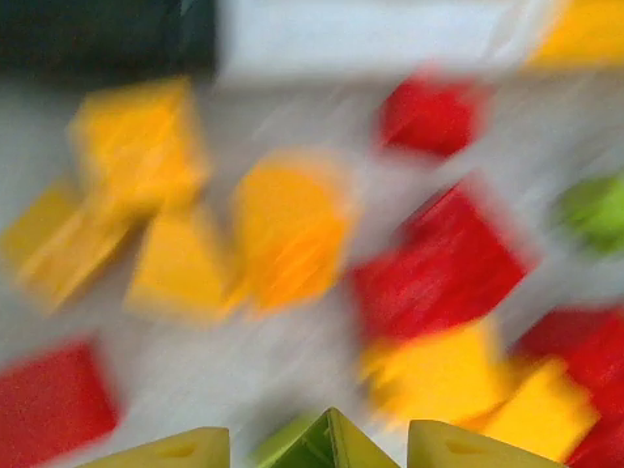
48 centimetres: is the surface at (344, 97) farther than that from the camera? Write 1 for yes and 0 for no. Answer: 0
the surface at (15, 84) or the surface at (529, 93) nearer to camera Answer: the surface at (15, 84)
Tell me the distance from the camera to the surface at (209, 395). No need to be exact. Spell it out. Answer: nineteen centimetres
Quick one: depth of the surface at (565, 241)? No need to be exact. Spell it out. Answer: twenty-four centimetres
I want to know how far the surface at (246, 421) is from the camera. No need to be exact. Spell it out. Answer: nineteen centimetres
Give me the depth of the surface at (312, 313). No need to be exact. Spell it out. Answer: twenty centimetres
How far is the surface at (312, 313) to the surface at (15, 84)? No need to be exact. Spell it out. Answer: fourteen centimetres
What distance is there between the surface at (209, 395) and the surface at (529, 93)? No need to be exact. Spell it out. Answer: twenty centimetres
